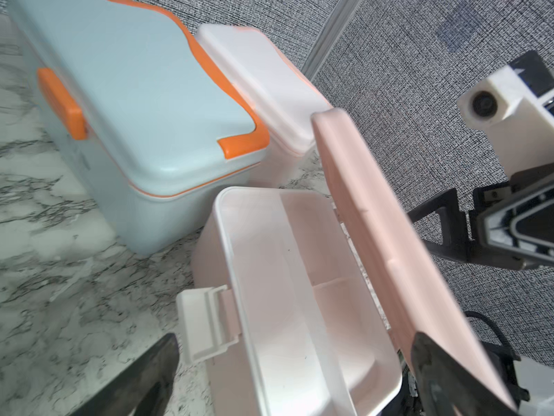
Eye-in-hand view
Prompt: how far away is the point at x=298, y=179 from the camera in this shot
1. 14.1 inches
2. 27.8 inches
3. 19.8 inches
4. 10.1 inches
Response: 3

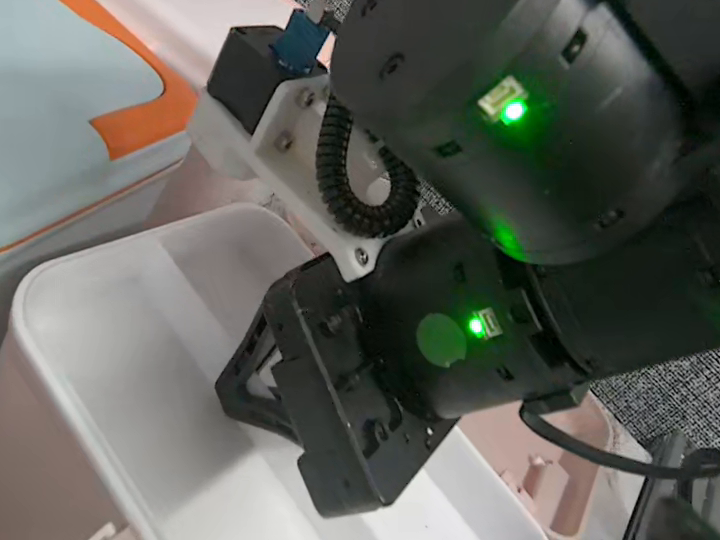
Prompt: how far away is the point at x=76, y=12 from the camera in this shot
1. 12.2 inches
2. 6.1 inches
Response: 1

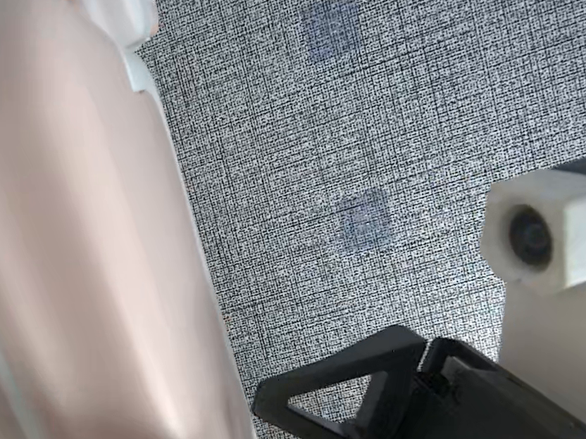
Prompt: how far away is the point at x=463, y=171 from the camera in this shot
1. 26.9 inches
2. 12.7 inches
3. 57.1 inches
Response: 1

